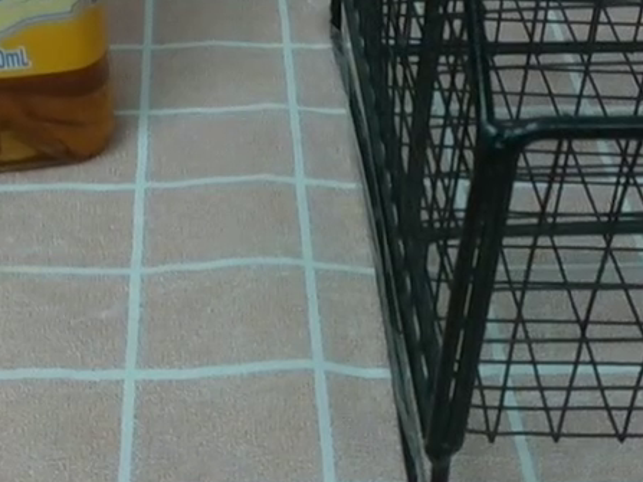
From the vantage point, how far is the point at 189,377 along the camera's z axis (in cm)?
33.3

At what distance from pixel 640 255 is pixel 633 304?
2.7 cm

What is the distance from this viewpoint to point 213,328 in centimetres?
34.8

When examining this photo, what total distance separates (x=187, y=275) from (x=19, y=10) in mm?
89

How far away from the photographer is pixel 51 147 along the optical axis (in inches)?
15.80

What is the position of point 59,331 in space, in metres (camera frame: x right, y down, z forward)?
(-0.070, 0.024, 0.344)

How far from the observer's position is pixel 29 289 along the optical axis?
0.36 m

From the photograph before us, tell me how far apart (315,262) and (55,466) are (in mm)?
102

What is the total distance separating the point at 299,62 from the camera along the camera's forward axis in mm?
458

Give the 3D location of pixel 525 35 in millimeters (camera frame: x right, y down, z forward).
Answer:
(72, -72, 466)

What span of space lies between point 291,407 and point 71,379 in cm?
5.7

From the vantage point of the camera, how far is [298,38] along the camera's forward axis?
47.2 cm

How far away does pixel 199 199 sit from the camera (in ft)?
1.29

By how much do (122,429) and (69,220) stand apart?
0.284 ft

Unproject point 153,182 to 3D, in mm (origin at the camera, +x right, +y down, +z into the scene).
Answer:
(-52, -18, 400)

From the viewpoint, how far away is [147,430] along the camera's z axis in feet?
1.04

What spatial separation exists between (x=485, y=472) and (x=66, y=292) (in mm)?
126

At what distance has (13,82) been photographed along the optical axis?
1.260ft
